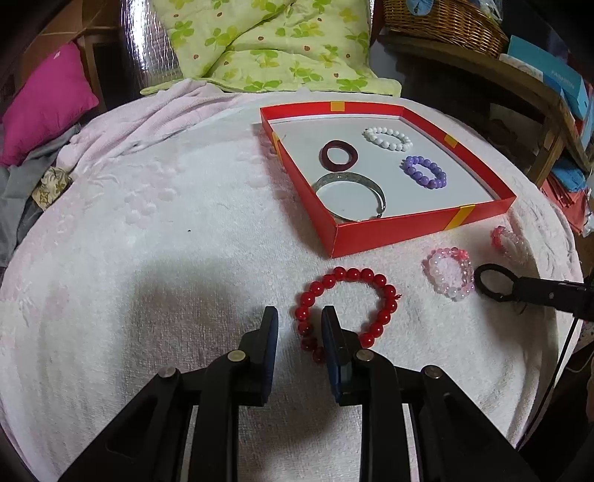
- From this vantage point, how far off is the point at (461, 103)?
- I'd estimate 60.1 cm.
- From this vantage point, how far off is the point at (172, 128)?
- I'd estimate 36.7 cm.
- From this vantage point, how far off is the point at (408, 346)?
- I'd estimate 11.8 cm.
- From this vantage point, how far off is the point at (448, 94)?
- I'd estimate 66.4 cm.
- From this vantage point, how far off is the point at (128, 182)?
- I'd estimate 23.3 cm.
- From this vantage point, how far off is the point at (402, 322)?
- I'd estimate 12.8 cm.
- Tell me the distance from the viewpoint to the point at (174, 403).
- Somewhere near 5.6 cm.
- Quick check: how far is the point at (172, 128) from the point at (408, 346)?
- That's roughly 51.7 cm.
